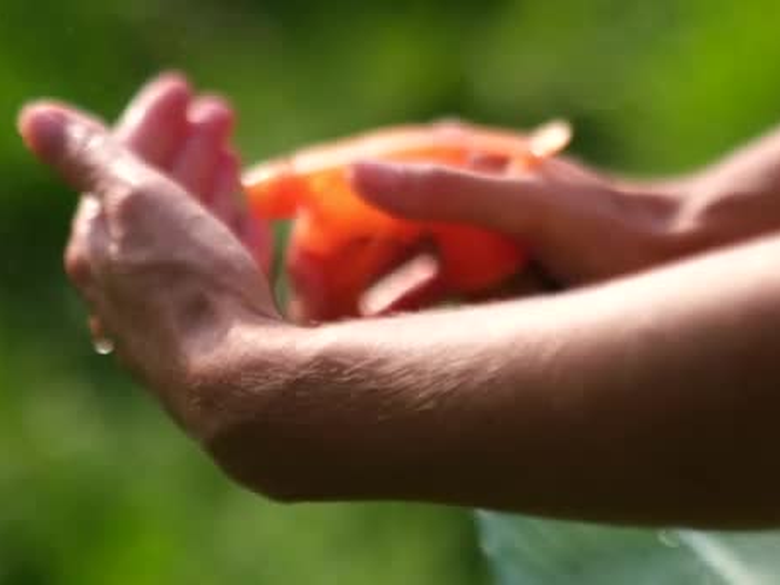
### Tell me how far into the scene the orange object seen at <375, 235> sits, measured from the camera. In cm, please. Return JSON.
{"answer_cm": 95.6}

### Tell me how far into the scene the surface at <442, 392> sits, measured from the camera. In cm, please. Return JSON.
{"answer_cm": 72.1}

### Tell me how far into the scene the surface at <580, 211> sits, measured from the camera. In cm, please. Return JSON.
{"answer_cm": 99.1}

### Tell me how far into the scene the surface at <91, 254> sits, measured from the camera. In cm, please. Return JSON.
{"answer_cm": 86.6}

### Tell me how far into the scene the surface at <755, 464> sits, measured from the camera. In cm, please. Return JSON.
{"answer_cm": 68.5}

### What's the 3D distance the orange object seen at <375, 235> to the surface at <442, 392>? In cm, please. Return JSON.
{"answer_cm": 24.6}

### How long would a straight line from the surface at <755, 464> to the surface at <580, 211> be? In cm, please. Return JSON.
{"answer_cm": 32.3}

